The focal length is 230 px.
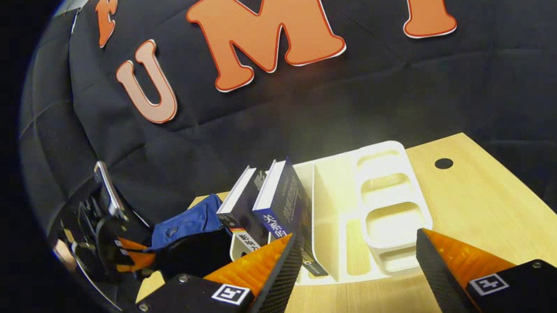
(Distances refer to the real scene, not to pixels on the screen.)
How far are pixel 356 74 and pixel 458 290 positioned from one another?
1.786ft

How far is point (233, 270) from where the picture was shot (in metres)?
0.109

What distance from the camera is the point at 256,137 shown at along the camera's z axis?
673 mm

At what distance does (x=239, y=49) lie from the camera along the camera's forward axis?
0.499 meters

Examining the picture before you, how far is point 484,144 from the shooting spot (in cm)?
53.0

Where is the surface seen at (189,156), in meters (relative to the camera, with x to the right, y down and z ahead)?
(-0.319, 0.006, 0.757)

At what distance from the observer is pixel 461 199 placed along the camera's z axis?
0.373m

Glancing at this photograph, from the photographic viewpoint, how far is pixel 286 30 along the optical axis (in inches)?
17.71

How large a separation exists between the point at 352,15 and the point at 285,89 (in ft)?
0.874

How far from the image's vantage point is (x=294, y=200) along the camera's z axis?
1.251 ft

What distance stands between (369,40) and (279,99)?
11.15 inches

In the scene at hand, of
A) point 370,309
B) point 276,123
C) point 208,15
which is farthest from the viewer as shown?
point 276,123

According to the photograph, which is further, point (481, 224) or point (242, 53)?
point (242, 53)

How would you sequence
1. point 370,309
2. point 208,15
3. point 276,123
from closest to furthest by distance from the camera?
1. point 370,309
2. point 208,15
3. point 276,123

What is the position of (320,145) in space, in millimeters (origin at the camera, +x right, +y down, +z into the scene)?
(122, -35, 655)

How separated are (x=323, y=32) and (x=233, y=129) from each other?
39.3 centimetres

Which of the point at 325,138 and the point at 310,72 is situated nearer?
the point at 310,72

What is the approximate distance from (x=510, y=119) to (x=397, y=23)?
0.527 m

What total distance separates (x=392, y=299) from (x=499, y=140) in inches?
26.85

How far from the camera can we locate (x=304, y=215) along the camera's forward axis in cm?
39.5

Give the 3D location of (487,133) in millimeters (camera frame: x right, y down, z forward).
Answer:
(681, -73, 508)

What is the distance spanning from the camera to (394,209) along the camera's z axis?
11.75 inches

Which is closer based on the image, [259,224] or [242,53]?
[259,224]
